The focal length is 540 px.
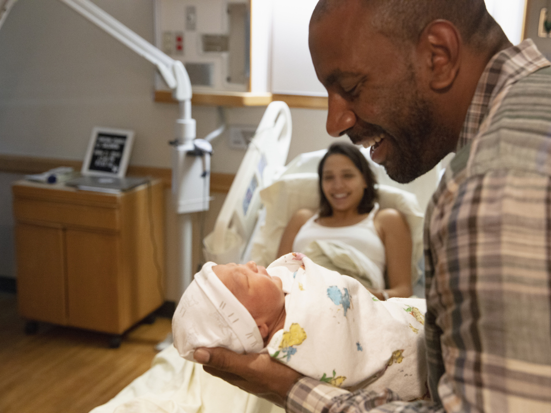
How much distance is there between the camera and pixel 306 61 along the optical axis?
9.14 ft

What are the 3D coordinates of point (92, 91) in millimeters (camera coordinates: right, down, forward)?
(-1086, -684, 3192)

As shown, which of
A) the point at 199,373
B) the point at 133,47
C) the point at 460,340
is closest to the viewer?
the point at 460,340

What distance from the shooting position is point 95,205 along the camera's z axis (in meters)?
2.73

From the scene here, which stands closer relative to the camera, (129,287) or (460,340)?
(460,340)

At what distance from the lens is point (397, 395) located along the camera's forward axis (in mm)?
859

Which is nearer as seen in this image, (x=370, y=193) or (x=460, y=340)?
(x=460, y=340)

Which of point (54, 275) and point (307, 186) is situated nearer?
point (307, 186)

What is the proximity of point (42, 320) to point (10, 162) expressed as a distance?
108 cm

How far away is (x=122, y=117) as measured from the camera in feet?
10.4

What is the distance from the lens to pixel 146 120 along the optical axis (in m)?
3.12

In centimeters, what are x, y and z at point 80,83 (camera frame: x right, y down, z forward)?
(-116, -73, 320)

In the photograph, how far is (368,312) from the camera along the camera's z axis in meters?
1.08

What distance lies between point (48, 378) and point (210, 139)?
1.41 m

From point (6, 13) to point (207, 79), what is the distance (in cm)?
106

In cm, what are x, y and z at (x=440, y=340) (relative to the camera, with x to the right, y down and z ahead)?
(23, 18, 74)

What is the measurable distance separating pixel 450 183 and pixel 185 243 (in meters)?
2.18

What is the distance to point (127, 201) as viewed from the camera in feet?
9.11

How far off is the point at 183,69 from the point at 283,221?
84 cm

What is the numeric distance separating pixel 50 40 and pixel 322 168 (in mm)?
1958

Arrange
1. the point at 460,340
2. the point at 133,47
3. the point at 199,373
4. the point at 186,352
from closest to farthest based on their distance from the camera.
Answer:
1. the point at 460,340
2. the point at 186,352
3. the point at 199,373
4. the point at 133,47

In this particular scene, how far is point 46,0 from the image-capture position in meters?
3.13

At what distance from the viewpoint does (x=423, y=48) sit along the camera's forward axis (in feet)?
2.64
